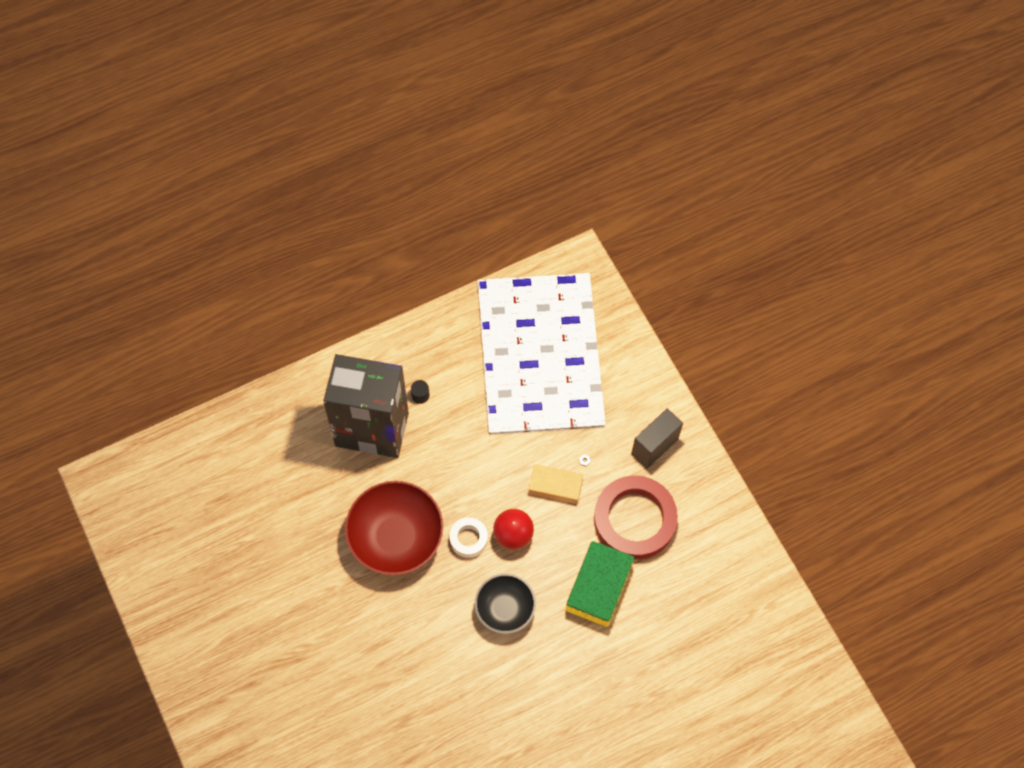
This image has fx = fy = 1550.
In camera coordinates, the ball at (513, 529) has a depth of 209 cm.
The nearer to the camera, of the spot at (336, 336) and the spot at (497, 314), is the spot at (497, 314).
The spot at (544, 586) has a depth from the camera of 212 cm.
